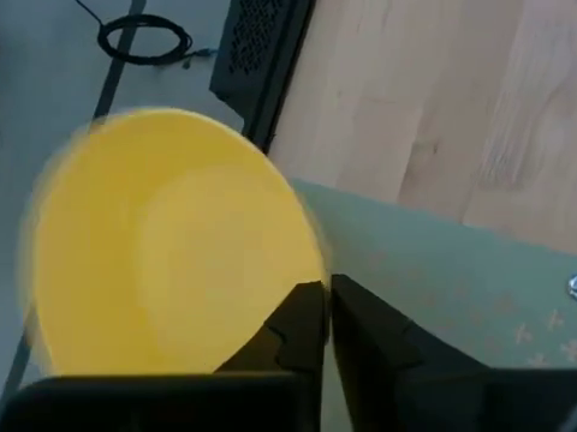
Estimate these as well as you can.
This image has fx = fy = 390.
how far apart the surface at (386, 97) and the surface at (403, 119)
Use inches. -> 0.9 inches
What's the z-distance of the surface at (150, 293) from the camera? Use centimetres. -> 16.4 centimetres
